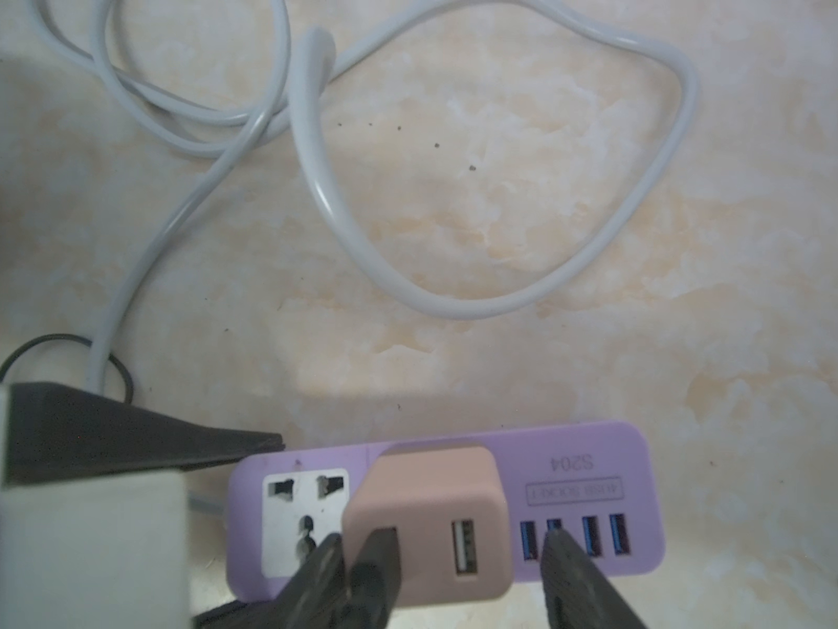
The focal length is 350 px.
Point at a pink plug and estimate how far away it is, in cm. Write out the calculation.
Position in the image: (429, 490)
Opposite edges: (343, 536), (509, 520)
Span in the image = sqrt((509 - 343)^2 + (536 - 520)^2) = 167 px
True span: about 3.8 cm
Depth = focal length * true span / span in the image = 350 * 3.8 / 167 = 8.0 cm
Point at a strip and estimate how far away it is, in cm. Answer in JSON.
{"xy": [576, 490], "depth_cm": 11.5}
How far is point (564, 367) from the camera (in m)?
0.159
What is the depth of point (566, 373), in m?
0.159
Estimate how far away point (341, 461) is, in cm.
12.9
